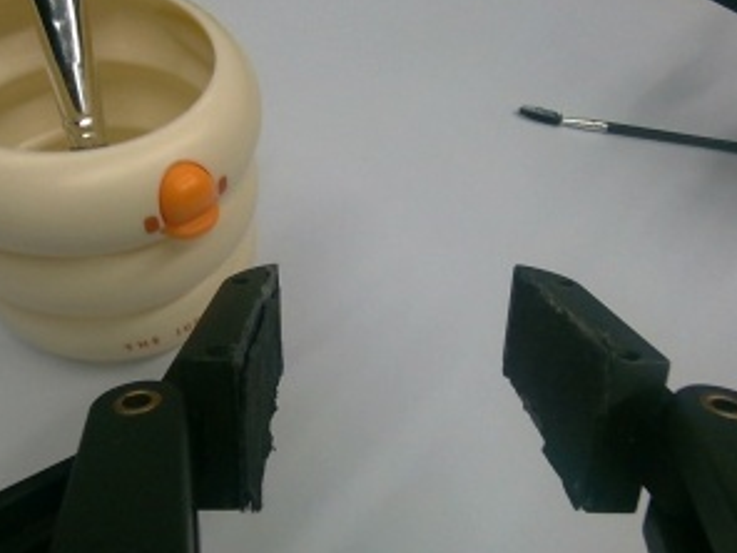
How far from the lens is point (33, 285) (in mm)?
149

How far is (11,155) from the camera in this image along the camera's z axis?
0.124 meters

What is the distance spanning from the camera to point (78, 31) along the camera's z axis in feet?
0.517

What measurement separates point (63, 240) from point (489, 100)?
0.271m

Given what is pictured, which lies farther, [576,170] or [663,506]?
[576,170]

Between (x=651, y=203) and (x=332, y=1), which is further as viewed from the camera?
(x=332, y=1)

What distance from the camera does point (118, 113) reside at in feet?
0.691

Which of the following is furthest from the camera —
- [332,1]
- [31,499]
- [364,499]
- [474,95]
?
[332,1]

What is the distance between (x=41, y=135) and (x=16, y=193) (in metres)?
0.096

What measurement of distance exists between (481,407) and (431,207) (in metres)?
0.105

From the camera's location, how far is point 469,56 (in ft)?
1.169

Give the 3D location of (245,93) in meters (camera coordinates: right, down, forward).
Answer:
(-0.036, -0.053, 0.156)

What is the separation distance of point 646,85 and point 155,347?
1.190 ft

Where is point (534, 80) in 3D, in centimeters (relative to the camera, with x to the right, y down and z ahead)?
(10.8, -12.8, 35.5)

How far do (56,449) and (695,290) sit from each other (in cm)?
29.7

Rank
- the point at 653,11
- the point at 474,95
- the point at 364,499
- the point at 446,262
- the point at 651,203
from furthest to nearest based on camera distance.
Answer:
the point at 653,11 → the point at 474,95 → the point at 651,203 → the point at 446,262 → the point at 364,499

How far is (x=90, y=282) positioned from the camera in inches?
5.95

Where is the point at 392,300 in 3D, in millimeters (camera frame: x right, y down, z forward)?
(10, 11, 241)

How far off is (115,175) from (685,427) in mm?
125

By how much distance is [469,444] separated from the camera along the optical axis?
0.212 metres

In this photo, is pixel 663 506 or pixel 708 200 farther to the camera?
pixel 708 200

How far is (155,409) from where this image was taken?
0.066 meters

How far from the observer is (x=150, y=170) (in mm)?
132
